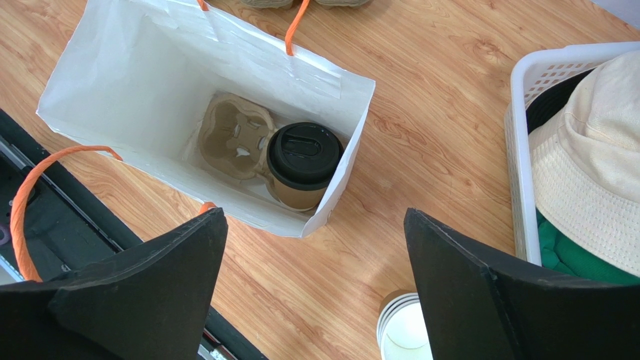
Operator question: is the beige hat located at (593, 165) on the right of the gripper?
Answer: Yes.
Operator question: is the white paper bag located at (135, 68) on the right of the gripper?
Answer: No.
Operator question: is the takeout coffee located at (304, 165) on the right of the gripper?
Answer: No.
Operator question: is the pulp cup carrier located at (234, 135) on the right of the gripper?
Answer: No.
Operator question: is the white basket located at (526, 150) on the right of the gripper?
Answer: Yes.
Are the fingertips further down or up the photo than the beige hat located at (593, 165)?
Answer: Down.
